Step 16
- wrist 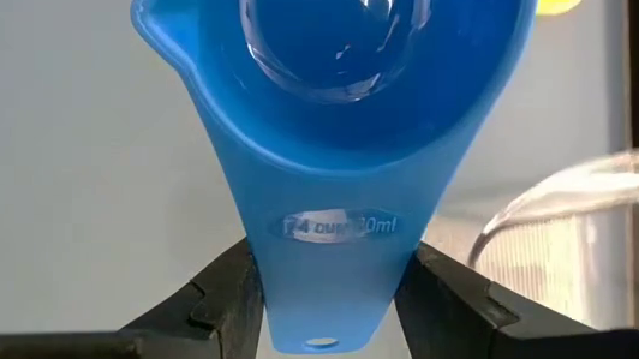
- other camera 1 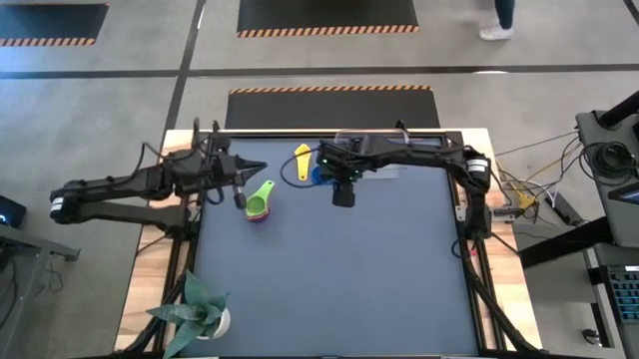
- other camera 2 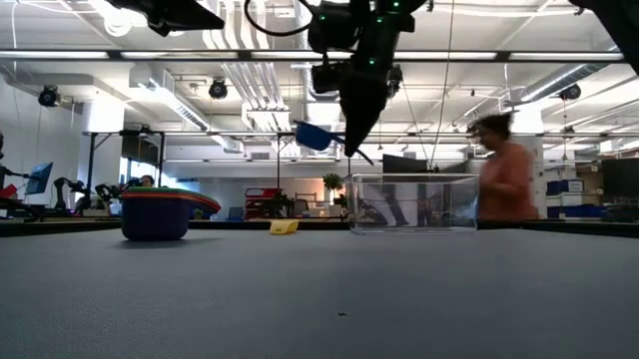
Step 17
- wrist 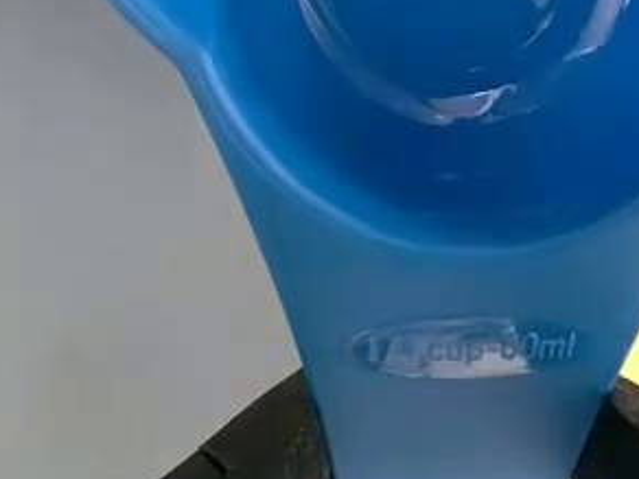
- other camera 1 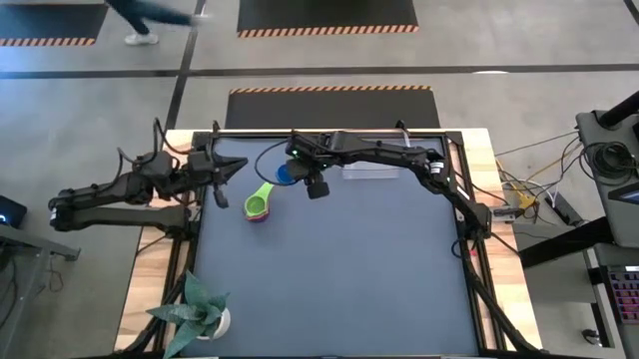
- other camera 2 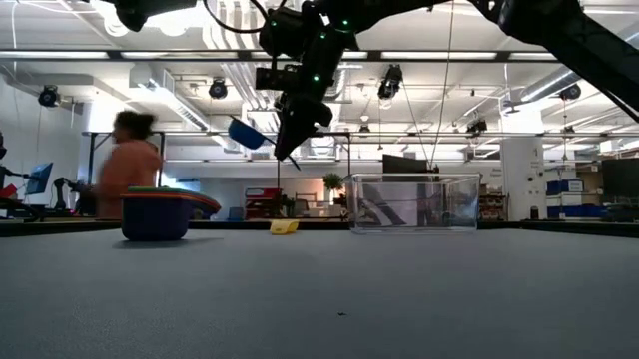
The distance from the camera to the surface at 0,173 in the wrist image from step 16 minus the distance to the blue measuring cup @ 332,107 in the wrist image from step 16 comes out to 11.8 cm.
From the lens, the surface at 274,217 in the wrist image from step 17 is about 7.0 cm away.
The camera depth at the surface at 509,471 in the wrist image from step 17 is 9.9 cm.
